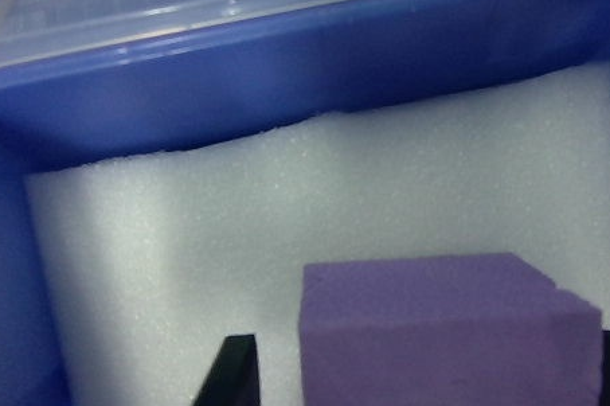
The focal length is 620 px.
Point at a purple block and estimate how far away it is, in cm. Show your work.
Location: (446, 352)
Endpoints: (301, 352), (601, 352)
Size in the image = 601 − 301 = 300 px
Actual size ≈ 5.7 cm
Depth = focal length × actual size / size in the image = 620 × 5.7 / 300 = 11.8 cm
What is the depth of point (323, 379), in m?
0.11
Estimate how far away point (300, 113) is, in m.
0.18
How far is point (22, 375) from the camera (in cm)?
14.9
